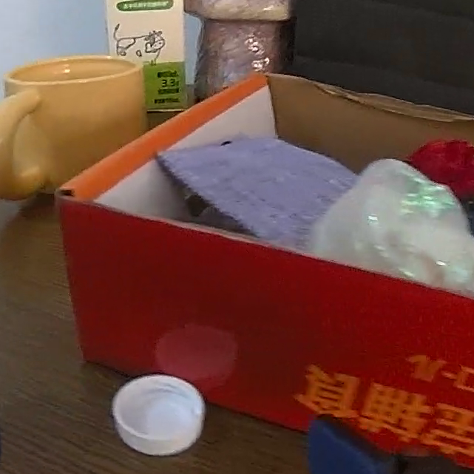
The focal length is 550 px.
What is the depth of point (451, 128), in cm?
30.0
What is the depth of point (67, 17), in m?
0.699
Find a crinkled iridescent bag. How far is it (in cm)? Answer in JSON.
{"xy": [406, 231], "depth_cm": 14.9}
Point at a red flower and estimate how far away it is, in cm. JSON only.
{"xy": [454, 168], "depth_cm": 22.8}
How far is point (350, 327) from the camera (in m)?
0.148
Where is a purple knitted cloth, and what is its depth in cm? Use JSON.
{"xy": [257, 191], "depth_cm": 22.0}
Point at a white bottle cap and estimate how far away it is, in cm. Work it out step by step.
Location: (157, 415)
Edges: (112, 415), (205, 415)
Size in pixels = 205 - 112 = 93 px
Real size ≈ 3.1 cm
Depth = focal length · real size / size in pixels = 550 · 3.1 / 93 = 18.3 cm
